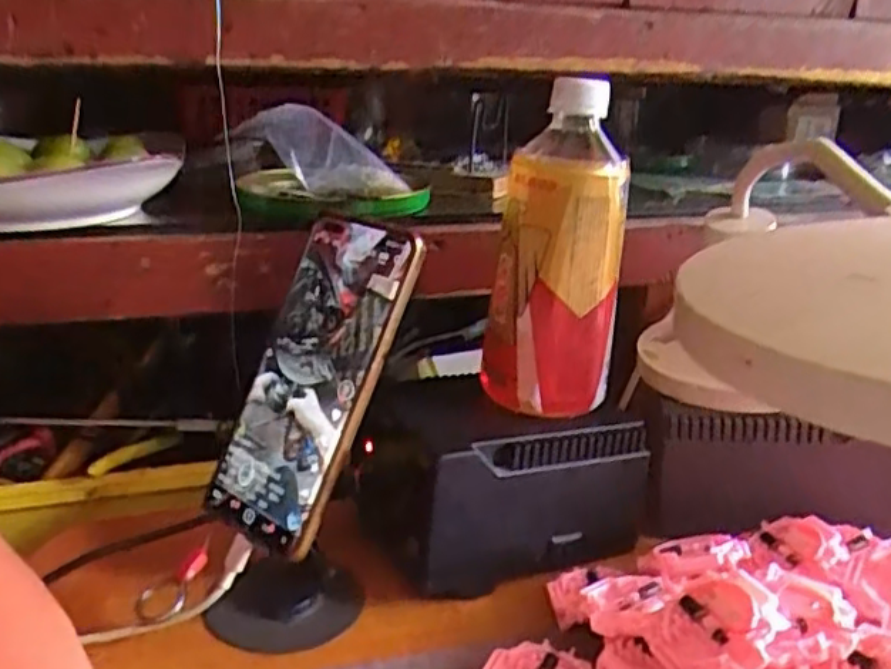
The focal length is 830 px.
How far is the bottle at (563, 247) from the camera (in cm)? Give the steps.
Edge pixels: (585, 77), (540, 418)
Real size parallel to the image plane ≈ 19.3 cm
Size in pixels = √((585 − 540)² + (418 − 77)²) = 344 px
Depth = focal length × real size ÷ size in pixels = 830 × 19.3 ÷ 344 = 46.6 cm
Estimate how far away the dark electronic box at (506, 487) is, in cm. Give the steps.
Edge pixels: (414, 486), (646, 486)
Real size parallel to the image plane ≈ 14.0 cm
Size in pixels = 646 − 414 = 232 px
Depth = focal length × real size ÷ size in pixels = 830 × 14.0 ÷ 232 = 50.1 cm
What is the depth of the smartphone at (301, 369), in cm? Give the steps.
Edge pixels: (378, 223), (253, 542)
Real size parallel to the image plane ≈ 16.9 cm
Size in pixels = √((378 − 253)² + (542 − 223)²) = 343 px
Depth = focal length × real size ÷ size in pixels = 830 × 16.9 ÷ 343 = 40.9 cm
